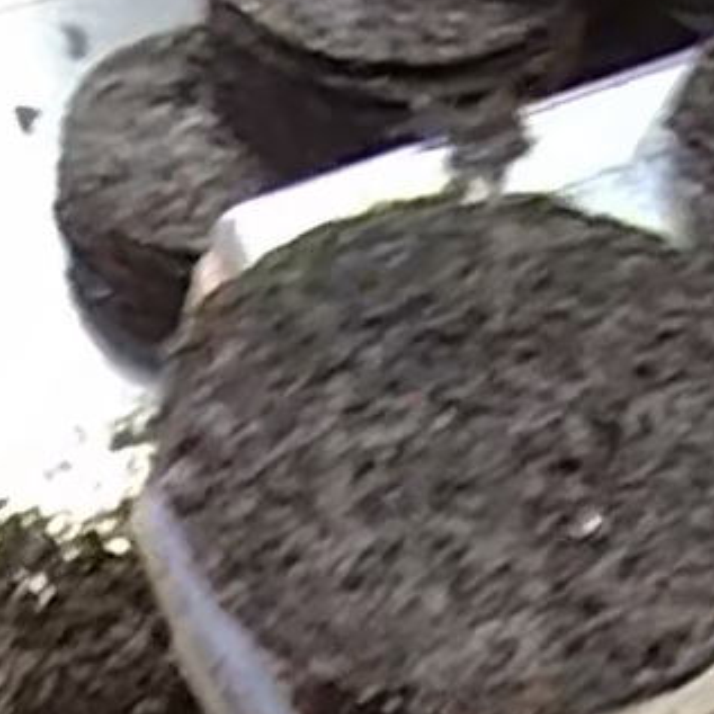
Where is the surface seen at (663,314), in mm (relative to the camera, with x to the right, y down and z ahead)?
(105, -14, 550)

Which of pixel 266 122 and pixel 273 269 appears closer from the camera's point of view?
pixel 273 269

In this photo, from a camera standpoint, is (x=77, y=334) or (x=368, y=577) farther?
(x=77, y=334)

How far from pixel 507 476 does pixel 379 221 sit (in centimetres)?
11.8

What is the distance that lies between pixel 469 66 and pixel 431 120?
21.1 cm

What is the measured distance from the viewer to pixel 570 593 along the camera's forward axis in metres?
0.479

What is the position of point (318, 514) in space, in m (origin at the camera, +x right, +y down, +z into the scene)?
(-0.012, 0.049, 0.493)

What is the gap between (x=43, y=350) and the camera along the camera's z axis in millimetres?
973

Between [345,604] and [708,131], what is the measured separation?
0.240m

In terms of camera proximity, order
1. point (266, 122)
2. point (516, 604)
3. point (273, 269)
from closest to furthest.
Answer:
point (516, 604)
point (273, 269)
point (266, 122)

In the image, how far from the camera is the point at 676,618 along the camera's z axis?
47.2 centimetres

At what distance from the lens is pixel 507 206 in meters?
0.574

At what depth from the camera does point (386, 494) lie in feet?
1.636

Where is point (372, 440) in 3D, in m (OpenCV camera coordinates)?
(0.005, 0.027, 0.511)

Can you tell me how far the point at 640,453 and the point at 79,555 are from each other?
404 mm

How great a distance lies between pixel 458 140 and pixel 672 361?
0.136m

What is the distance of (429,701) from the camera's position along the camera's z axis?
1.494 ft

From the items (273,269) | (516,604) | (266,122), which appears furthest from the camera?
(266,122)

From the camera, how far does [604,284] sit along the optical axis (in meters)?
0.557

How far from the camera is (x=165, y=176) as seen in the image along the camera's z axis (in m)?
0.899

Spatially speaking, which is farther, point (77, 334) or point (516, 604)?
point (77, 334)

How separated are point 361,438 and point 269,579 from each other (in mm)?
61

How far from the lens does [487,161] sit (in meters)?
0.599
